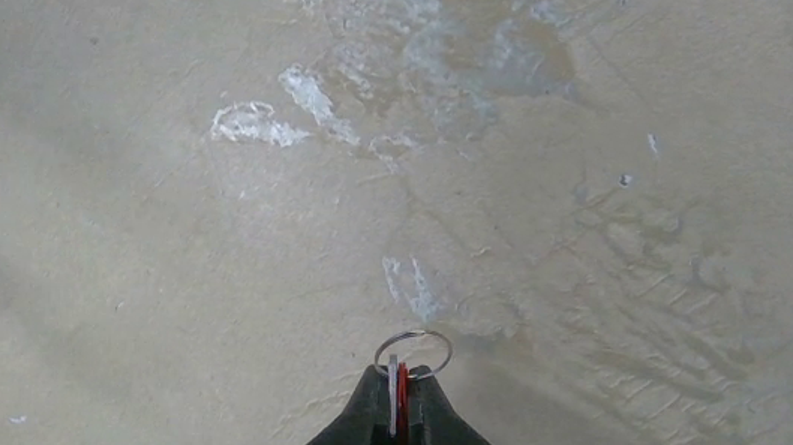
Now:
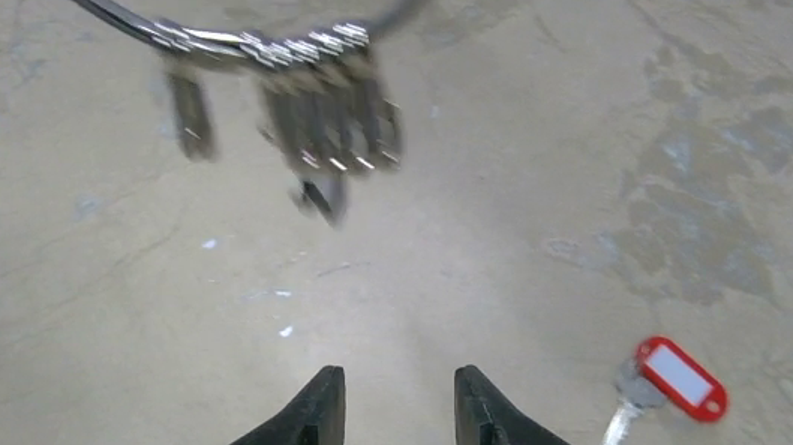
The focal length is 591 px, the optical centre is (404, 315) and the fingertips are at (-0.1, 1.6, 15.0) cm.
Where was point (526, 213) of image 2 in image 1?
[176, 78]
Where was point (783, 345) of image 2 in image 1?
[603, 167]
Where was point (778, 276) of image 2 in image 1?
[580, 46]
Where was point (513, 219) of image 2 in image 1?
[160, 96]
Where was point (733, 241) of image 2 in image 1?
[498, 9]
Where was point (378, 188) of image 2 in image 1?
out of view
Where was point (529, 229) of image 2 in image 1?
[188, 106]
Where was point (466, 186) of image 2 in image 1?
[78, 60]
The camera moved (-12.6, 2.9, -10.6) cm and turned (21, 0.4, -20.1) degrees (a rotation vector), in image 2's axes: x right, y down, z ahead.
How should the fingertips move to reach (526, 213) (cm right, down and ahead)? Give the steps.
Same point in image 1: (176, 78)
Lens distortion: small
Corrected for the turn = (176, 78) rotated by (-21, -0.4, 20.1) degrees = (244, 245)
Shift in x = 244 - 526 = -282 px
Pixels from centre = 244 - 404 = -160 px
Depth = (focal length × move right - pixels from centre × move ahead) / shift = (591 × (-12.6) - (-160) × (-10.6)) / (-282) = (-7446.6 - 1696) / (-282) = -9142.6 / (-282) = 32.4 cm
Right of the camera = (x - centre x) × depth / focal length = (526 - 404) × 32.4 / 591 = 6.7 cm
Down from the camera = (y - centre y) × depth / focal length = (213 - 315) × 32.4 / 591 = -5.6 cm
From the fingertips = (right, down, depth) - fingertips = (6.7, -5.6, 32.4) - (-0.1, 1.6, 15.0) = (6.8, -7.2, 17.4) cm
Is that point where the fingertips would close? no
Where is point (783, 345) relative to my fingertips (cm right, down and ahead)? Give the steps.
Same point in image 1: (603, 167)
Lens distortion: small
Corrected for the turn = (603, 167) rotated by (-21, -0.4, 20.1) degrees = (599, 459)
Shift in x = 599 - 783 = -184 px
Pixels from centre = 599 - 404 = 195 px
Depth = (focal length × move right - pixels from centre × move ahead) / shift = (591 × (-12.6) - 195 × (-10.6)) / (-184) = (-7446.6 - (-2067)) / (-184) = -5379.6 / (-184) = 29.2 cm
Right of the camera ≈ 19.0 cm
Down from the camera ≈ 1.5 cm
From the fingertips = (right, down, depth) - fingertips = (19.0, 1.5, 29.2) - (-0.1, 1.6, 15.0) = (19.1, -0.1, 14.2) cm
Is that point where the fingertips would close? no
